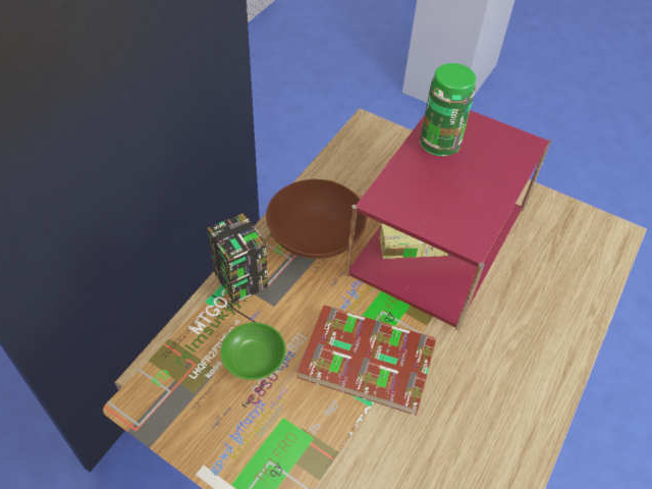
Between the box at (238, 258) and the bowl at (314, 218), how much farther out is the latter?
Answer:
21 cm.
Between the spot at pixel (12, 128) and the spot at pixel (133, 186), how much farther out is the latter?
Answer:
34 cm.
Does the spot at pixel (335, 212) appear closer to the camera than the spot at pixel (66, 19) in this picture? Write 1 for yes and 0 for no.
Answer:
0
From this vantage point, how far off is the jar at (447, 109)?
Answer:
103 cm.
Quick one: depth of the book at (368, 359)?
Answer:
105 cm.
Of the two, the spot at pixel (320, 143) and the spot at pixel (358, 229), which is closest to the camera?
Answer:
The spot at pixel (358, 229).
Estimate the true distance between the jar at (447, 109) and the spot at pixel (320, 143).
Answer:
156 cm.
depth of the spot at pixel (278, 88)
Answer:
276 cm.
